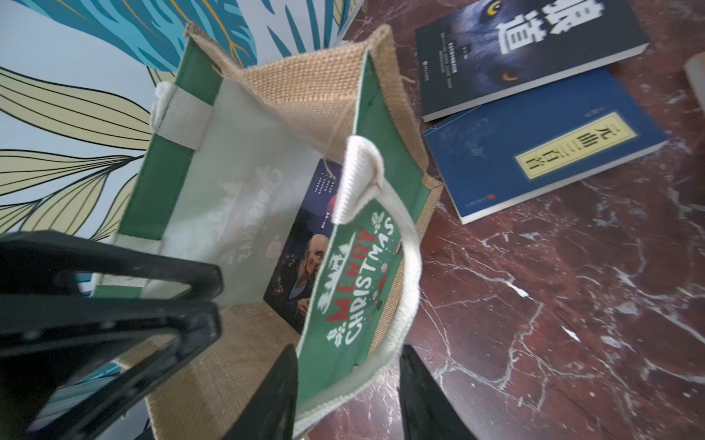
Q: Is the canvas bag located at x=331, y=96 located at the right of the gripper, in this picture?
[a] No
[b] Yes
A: [a]
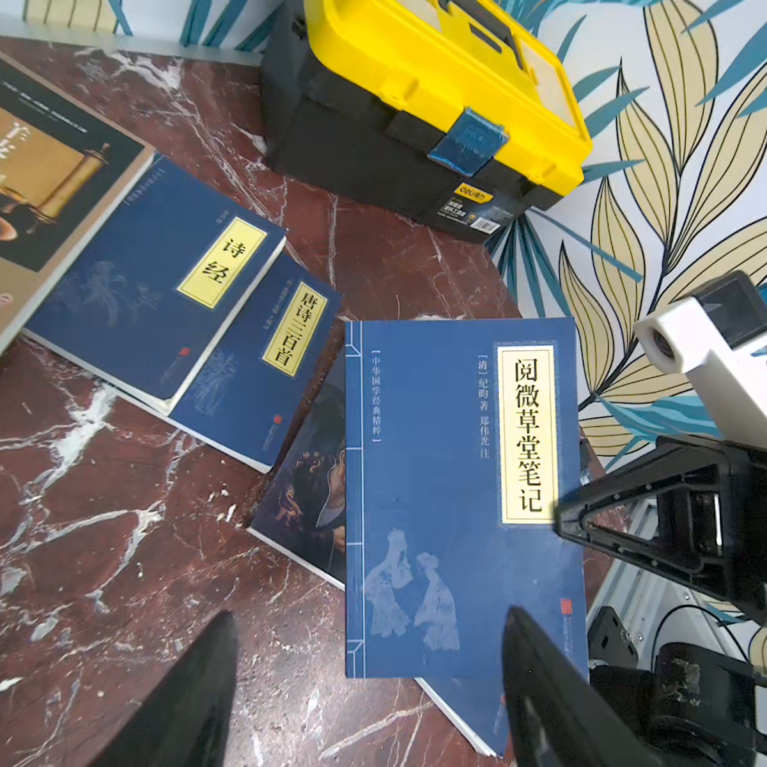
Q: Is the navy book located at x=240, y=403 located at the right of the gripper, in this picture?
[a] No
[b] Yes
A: [a]
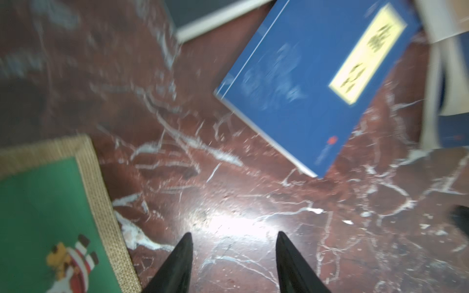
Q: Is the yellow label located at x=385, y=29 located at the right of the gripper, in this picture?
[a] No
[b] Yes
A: [b]
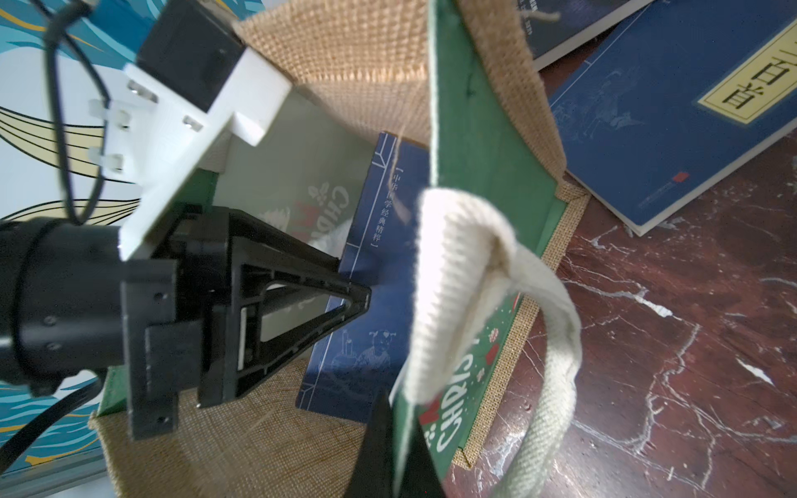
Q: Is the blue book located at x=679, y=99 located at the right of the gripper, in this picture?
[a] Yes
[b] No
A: [a]
